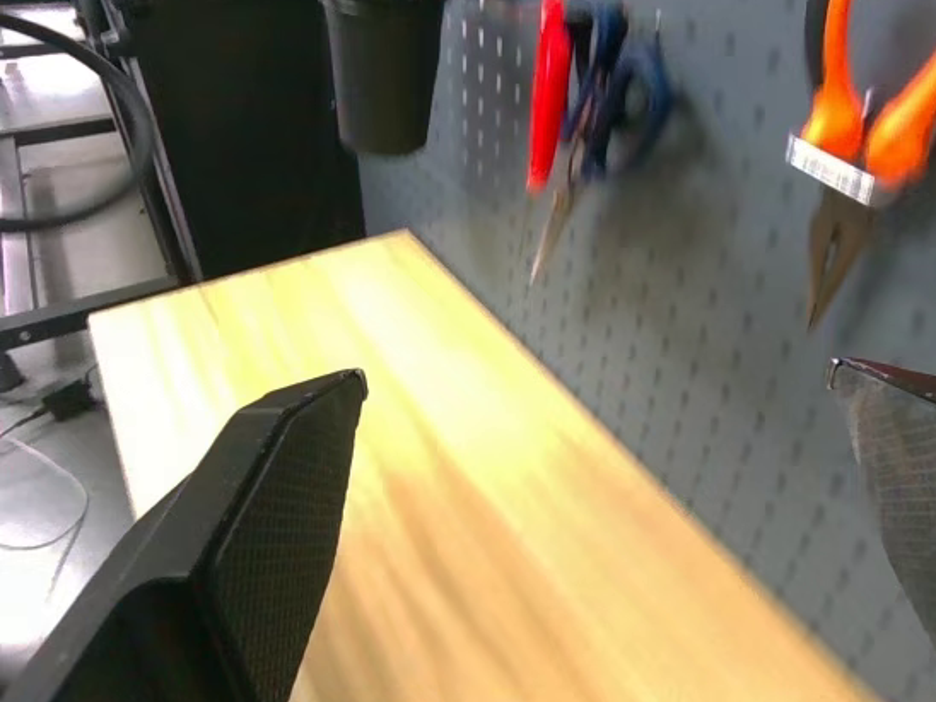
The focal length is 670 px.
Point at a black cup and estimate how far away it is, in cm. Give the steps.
Location: (385, 35)
Edge pixels: (330, 51), (438, 51)
Apparent size = 438 - 330 = 108 px
Actual size ~ 6.5 cm
Depth = focal length * actual size / apparent size = 670 * 6.5 / 108 = 40.3 cm
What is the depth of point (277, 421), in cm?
7.8
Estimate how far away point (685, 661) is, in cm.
34.7
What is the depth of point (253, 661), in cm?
6.7
